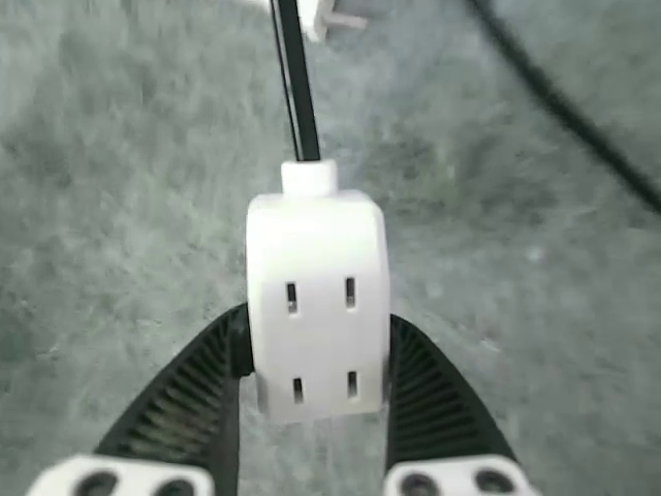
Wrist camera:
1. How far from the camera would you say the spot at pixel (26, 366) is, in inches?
7.4in
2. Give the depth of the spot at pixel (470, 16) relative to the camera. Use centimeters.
15.5cm
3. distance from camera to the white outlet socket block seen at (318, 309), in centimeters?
10.8cm
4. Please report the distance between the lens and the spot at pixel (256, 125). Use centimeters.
16.5cm
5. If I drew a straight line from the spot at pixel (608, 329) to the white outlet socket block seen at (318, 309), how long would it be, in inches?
5.0in
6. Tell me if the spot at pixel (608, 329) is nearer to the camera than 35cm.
yes
